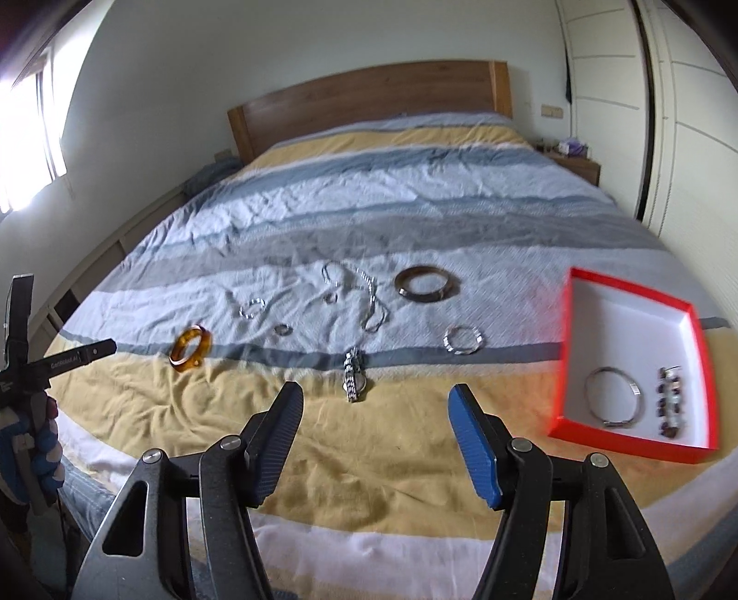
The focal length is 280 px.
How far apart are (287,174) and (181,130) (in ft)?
4.615

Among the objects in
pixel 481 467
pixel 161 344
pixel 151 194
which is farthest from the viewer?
pixel 151 194

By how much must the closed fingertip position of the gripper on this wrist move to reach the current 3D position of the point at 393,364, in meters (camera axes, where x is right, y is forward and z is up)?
(0.017, 0.152, -0.013)

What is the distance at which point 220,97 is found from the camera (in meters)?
1.355

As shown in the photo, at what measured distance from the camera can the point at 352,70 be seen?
4.098ft

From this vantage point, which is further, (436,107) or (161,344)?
(436,107)

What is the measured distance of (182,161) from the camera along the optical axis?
1544 millimetres

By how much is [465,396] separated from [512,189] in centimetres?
69.0

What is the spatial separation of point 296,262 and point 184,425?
0.313 meters

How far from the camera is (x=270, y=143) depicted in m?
1.588

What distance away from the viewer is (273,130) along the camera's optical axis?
1532 millimetres

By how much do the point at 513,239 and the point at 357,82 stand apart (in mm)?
1603

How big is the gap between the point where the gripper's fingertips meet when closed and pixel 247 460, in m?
0.074

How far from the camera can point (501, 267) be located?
35.7 centimetres

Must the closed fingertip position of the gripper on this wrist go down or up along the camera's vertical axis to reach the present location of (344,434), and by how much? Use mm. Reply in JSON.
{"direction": "down", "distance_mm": 69}

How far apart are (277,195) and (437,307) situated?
2.479 ft

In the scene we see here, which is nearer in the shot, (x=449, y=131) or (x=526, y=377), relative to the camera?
(x=526, y=377)

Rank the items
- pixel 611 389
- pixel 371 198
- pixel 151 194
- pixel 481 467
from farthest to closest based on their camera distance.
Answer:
pixel 151 194 → pixel 371 198 → pixel 611 389 → pixel 481 467

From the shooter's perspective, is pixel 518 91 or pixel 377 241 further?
pixel 518 91

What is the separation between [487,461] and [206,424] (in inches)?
11.35

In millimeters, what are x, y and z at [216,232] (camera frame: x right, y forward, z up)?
(-458, 704, 236)

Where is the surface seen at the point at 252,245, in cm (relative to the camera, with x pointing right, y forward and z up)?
(-26.6, 56.6, 15.0)

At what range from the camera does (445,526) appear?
160 millimetres

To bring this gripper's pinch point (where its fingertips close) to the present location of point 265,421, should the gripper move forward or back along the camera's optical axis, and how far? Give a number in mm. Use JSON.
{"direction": "back", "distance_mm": 46}

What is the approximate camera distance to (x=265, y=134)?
5.078ft

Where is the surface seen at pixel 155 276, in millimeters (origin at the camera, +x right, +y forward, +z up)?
(-582, 584, 100)

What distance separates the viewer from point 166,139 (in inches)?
52.64
